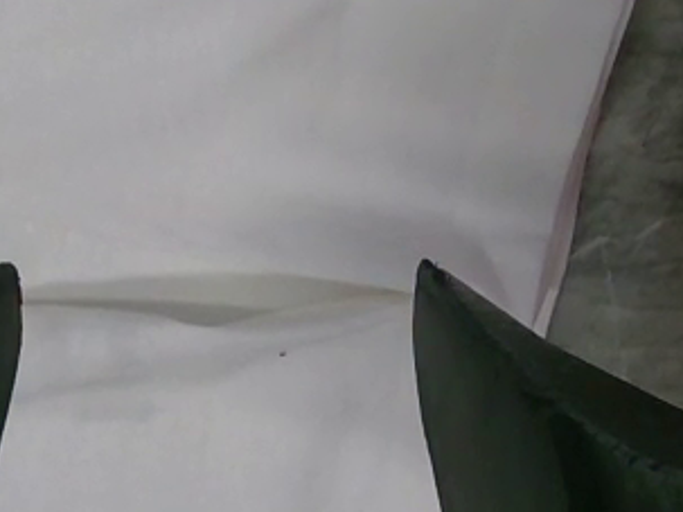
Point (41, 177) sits twenty-five centimetres from the camera.
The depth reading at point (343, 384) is twenty-seven centimetres.
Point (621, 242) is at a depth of twenty-five centimetres.
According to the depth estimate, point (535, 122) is twenty-four centimetres from the camera.
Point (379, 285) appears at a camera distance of twenty-six centimetres.
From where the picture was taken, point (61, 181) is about twenty-five centimetres away.
